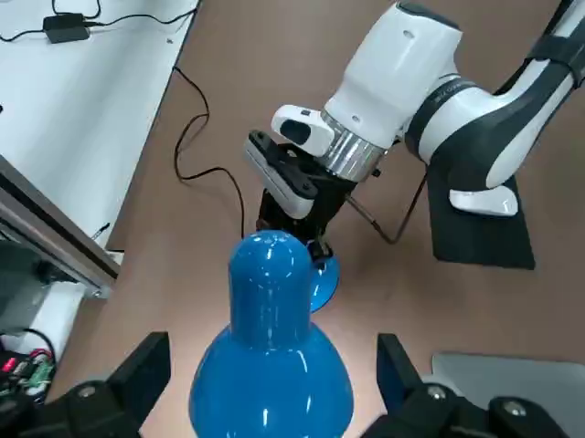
<question>Operator question: how far should I jog the arm left/right and up/down to center on the lampshade seen at (271, 366), in millimeters? No need to be exact. Reply in plain English.</question>
<answer>Slide 2 mm to the left and 17 mm down.</answer>
<question>Along the approach direction, how far must the gripper still advance to reach the lampshade seen at (271, 366), in millimeters? No need to be exact. Reply in plain English.</question>
<answer>Approximately 7 mm.</answer>
